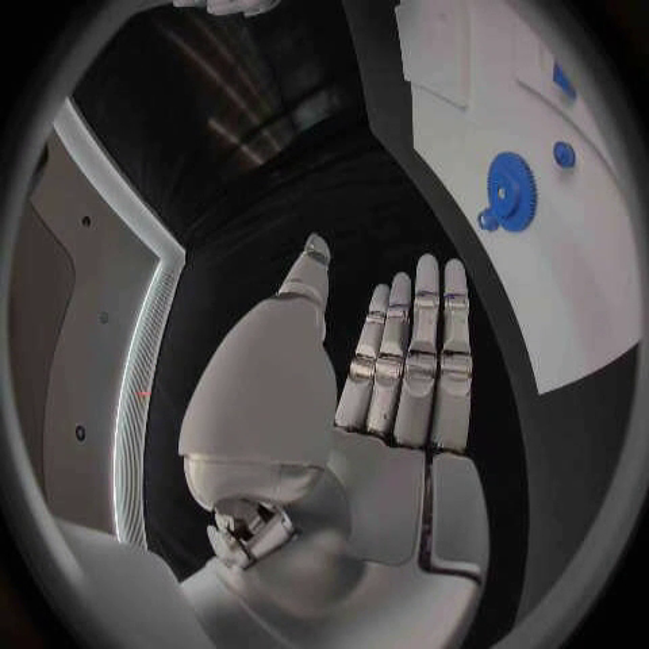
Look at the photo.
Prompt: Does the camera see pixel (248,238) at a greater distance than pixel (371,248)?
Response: yep

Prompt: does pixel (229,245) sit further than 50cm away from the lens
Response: yep

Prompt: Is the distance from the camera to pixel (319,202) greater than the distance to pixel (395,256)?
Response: yep

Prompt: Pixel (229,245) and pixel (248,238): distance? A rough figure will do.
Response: 19cm

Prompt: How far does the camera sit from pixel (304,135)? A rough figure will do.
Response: 92cm

